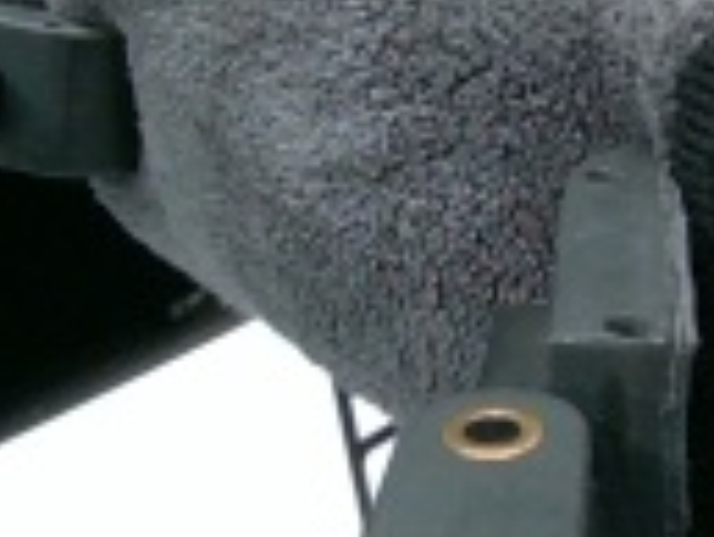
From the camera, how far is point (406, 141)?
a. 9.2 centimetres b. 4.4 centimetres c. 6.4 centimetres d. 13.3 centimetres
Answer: d
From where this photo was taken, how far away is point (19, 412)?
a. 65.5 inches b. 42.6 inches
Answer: a
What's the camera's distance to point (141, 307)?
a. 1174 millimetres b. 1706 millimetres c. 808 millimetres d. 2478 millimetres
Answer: b
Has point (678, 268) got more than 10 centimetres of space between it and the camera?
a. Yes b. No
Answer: b
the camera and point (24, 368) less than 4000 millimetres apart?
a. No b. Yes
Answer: b
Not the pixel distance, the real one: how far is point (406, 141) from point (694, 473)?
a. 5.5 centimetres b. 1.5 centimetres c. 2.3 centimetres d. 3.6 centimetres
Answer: a
